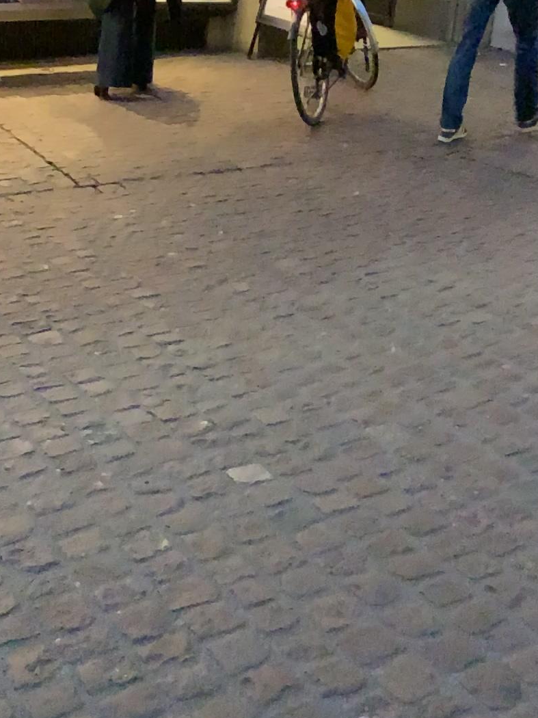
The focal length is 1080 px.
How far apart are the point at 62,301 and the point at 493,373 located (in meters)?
1.45

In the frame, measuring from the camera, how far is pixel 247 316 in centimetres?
354

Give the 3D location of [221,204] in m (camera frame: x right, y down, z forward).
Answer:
(-0.21, -0.68, 4.77)

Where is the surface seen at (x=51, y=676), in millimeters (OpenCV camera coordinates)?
(-369, 540, 1888)

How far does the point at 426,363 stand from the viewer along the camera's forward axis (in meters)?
3.21

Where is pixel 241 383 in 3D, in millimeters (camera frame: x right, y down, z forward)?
(-76, 69, 3049)

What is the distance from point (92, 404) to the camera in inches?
114

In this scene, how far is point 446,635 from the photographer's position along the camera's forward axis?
2.01m

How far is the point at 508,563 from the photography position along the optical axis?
7.35 ft

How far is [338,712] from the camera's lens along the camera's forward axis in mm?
1808

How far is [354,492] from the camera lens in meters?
2.50

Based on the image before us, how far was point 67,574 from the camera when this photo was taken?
2180mm

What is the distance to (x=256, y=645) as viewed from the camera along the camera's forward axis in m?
1.97
